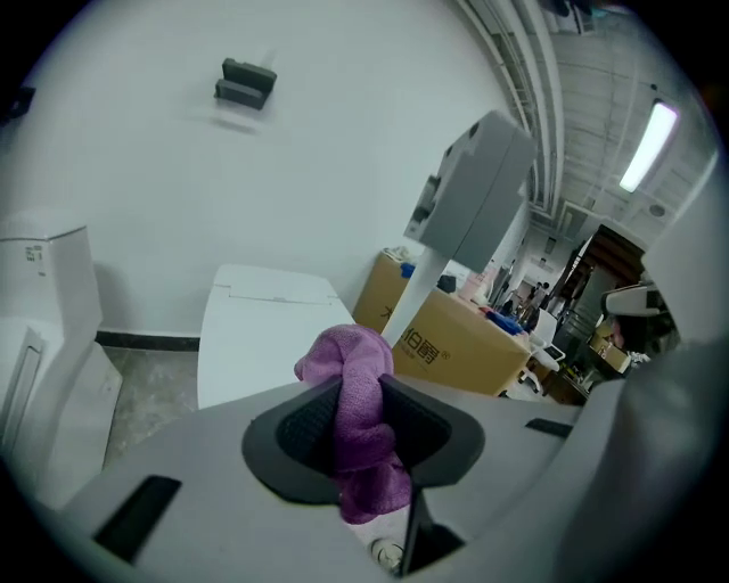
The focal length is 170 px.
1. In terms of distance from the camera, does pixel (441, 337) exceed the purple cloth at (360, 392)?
yes
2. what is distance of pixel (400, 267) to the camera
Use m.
roughly 0.806 m
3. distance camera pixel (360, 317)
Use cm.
roughly 100.4 cm
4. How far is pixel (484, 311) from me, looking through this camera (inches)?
roughly 29.8 in
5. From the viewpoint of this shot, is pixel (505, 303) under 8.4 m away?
yes
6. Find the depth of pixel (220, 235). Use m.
roughly 0.490 m
